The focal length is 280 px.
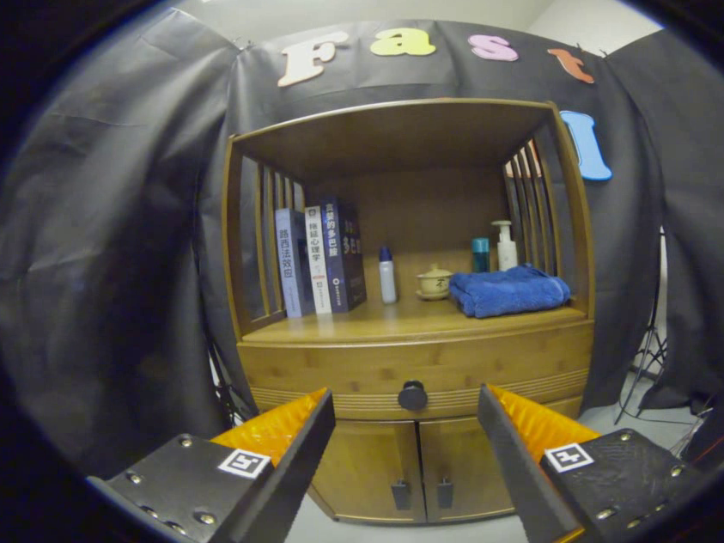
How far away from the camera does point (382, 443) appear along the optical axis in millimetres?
360

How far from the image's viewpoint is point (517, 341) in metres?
0.32

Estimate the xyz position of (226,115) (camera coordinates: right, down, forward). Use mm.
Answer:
(-486, -604, 726)

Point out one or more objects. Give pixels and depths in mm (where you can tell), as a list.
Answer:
- cabinet (410, 309)
- white pump bottle (506, 246): 577 mm
- little lidded cup (433, 282): 579 mm
- stand (646, 361)
- small white bottle (387, 275): 612 mm
- bench (332, 325): 467 mm

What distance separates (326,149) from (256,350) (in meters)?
0.44

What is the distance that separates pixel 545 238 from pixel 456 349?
31.6 cm

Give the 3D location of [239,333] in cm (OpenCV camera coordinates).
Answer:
(-19.8, 10.8, 40.6)

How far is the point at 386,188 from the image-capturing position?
0.70 m

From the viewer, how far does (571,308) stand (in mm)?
349

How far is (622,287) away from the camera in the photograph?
63.3cm

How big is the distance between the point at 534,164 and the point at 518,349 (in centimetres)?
42.1

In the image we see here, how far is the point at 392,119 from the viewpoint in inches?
16.16

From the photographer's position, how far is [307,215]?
1.875ft

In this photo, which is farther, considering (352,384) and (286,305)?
(286,305)

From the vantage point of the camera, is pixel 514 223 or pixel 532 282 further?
pixel 514 223

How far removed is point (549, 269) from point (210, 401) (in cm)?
93.7

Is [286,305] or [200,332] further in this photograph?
[200,332]

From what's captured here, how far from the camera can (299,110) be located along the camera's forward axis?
75.4 centimetres
